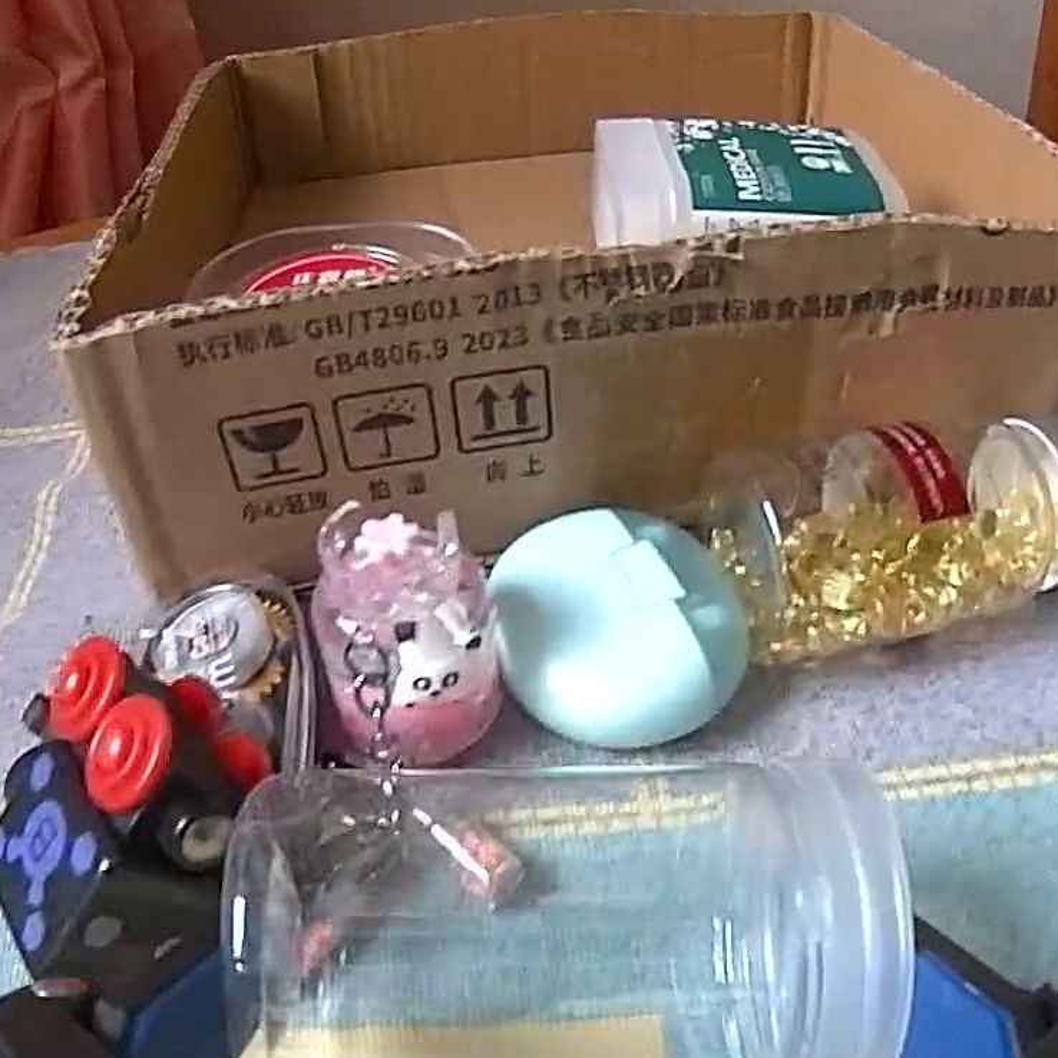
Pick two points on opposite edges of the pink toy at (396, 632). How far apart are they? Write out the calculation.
Real size ≈ 3.2 cm
Edge pixels: (318, 642), (490, 622)
Apparent size = √((490 − 318)² + (642 − 622)²) = 173 px
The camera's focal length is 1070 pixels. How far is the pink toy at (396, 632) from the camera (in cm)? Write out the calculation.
Distance = focal length × real size ÷ apparent size = 1070 × 3.2 ÷ 173 = 19.8 cm
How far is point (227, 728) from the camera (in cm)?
18.4
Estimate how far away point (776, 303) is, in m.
0.205
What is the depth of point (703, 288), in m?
0.201
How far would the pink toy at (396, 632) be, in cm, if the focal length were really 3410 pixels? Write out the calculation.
Distance = focal length × real size ÷ apparent size = 3410 × 3.2 ÷ 173 = 63.1 cm
